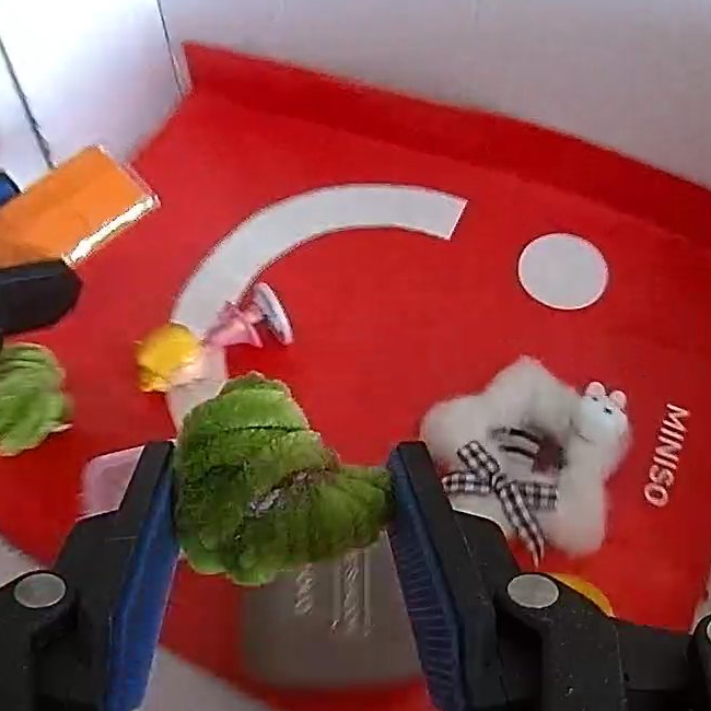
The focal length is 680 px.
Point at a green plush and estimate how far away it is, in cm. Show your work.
Pixel: (276, 490)
Edges: (182, 429), (338, 560)
Size in the image = sqrt((338 - 182)^2 + (560 - 429)^2) = 204 px
Actual size ≈ 3.3 cm
Distance = focal length * actual size / size in the image = 680 * 3.3 / 204 = 11.0 cm
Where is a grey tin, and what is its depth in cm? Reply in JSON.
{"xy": [330, 632], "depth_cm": 14.0}
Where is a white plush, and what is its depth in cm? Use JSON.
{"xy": [538, 457], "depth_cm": 16.7}
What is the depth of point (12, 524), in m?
0.179
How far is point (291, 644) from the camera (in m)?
0.140
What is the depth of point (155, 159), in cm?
26.9
